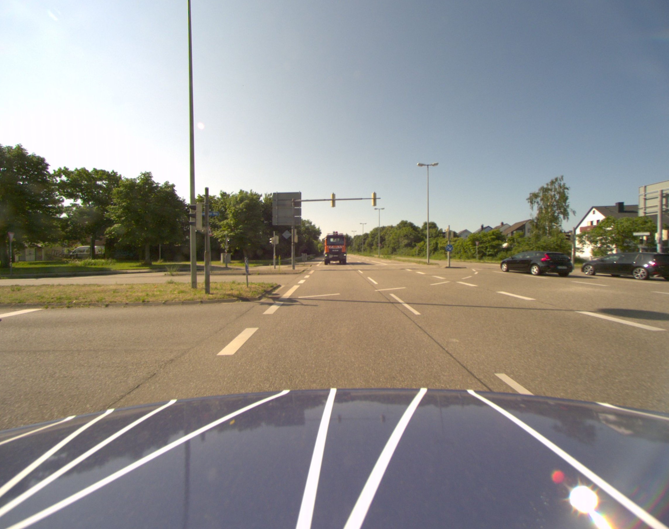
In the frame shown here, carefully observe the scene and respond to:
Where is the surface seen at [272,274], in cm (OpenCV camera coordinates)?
(-446, 68, 1922)

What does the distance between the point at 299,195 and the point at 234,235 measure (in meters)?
14.5

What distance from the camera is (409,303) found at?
816 cm

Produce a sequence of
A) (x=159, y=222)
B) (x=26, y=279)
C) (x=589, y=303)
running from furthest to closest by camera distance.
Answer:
(x=159, y=222)
(x=26, y=279)
(x=589, y=303)

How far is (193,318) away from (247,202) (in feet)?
99.6

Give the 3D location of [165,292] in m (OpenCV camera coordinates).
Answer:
(-6.53, 1.08, 10.30)

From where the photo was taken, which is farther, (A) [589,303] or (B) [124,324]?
(A) [589,303]

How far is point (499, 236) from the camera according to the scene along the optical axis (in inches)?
1718

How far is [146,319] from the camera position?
6774 millimetres

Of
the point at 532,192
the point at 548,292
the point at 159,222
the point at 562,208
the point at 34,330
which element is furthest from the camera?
the point at 532,192

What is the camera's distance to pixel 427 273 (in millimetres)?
17338

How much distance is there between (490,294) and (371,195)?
592 inches

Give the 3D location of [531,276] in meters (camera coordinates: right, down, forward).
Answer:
(11.36, 0.66, 15.51)

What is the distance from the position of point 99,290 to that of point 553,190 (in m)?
53.0

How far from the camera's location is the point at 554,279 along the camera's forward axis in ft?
46.3

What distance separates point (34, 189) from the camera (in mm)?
24260

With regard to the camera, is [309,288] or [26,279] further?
[26,279]

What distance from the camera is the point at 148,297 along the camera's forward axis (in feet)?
30.4

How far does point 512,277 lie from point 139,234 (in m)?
31.2

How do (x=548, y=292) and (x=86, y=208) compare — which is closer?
(x=548, y=292)

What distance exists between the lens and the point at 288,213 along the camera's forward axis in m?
22.9

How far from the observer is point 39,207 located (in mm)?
25424

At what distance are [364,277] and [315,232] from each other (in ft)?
199
